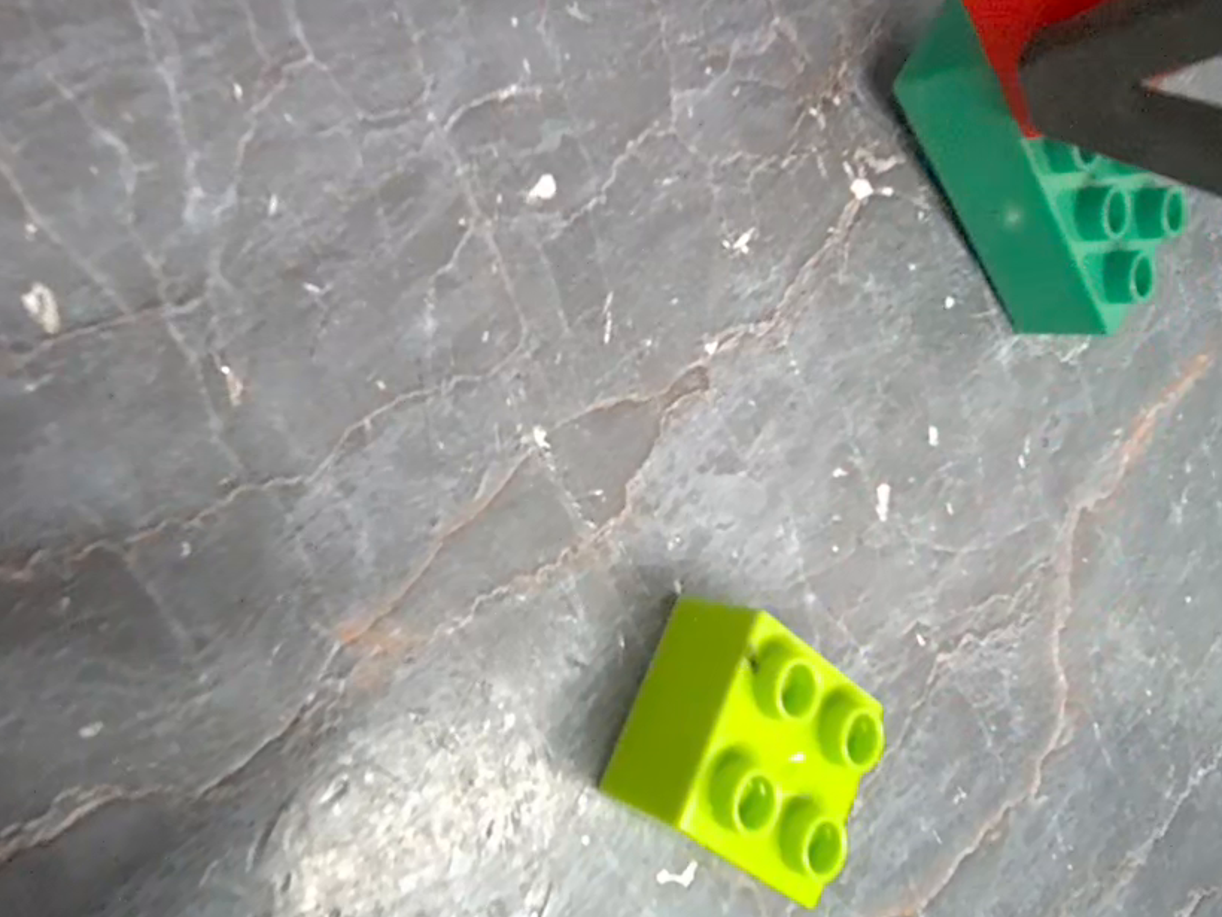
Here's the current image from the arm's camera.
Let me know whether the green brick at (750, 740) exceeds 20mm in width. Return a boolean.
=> True
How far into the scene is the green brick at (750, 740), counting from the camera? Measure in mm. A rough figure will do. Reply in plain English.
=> From where the picture was taken, the green brick at (750, 740) is about 143mm away.
